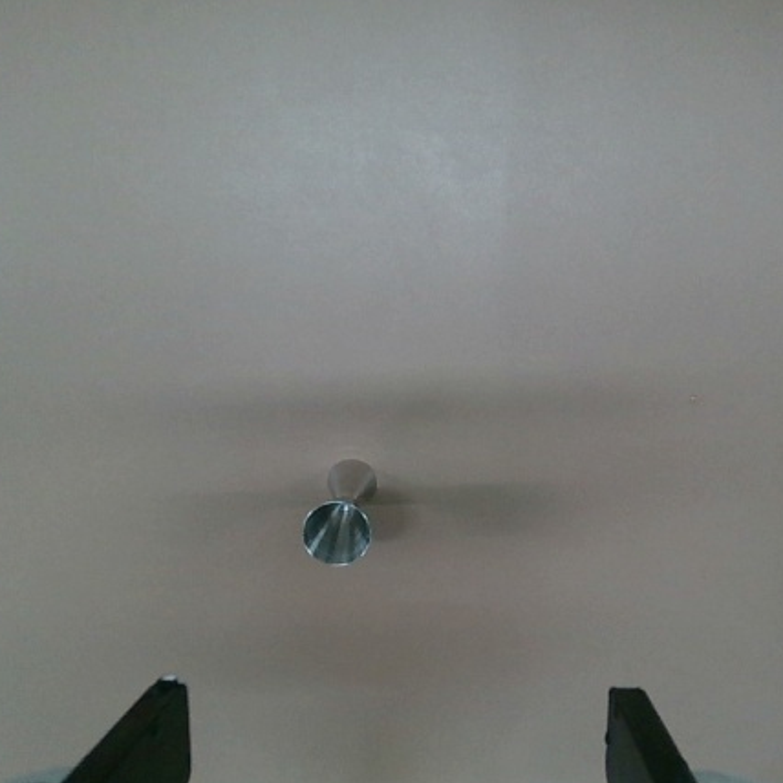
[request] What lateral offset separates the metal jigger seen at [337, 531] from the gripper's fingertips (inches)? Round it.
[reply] 3 in to the left.
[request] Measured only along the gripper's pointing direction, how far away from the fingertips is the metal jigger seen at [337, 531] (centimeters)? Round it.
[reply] 33 cm.
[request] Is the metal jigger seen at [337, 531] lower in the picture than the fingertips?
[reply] No.
